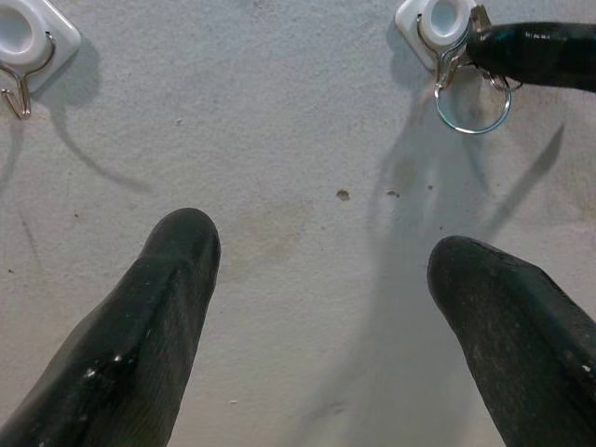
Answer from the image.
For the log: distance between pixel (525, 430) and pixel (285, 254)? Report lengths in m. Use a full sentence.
Going straight from pixel (525, 430) to pixel (285, 254) covers 0.192 m.
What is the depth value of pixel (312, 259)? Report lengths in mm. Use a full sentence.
Looking through the camera, pixel (312, 259) is about 257 mm away.
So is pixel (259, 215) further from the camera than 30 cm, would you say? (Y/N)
N.
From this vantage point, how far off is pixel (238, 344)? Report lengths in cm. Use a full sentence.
In this image, the depth of pixel (238, 344) is roughly 26.9 cm.
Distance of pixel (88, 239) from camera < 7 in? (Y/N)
N.
